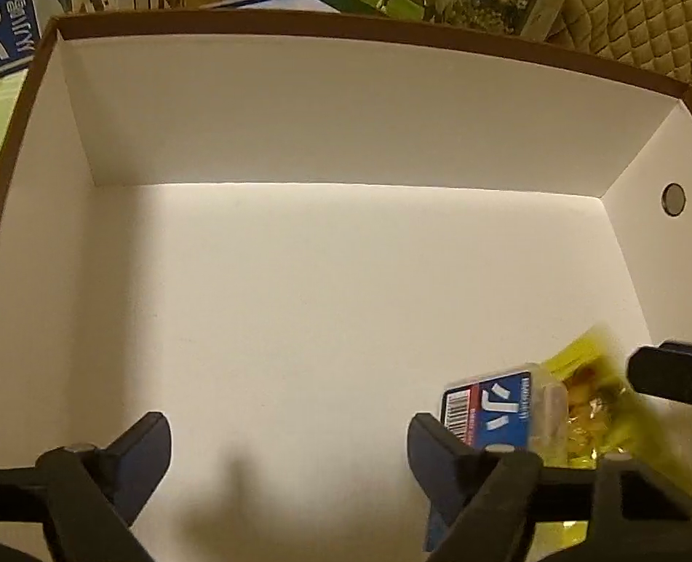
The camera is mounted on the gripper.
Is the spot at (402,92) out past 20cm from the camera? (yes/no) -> yes
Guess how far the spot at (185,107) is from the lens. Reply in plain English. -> The z-distance from the camera to the spot at (185,107) is 24.2cm.
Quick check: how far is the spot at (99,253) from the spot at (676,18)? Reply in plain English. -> The 3D distance between the spot at (99,253) and the spot at (676,18) comes to 66.5cm.
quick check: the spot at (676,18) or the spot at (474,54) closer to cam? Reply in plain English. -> Of the two, the spot at (676,18) and the spot at (474,54), the one nearest the camera is the spot at (474,54).
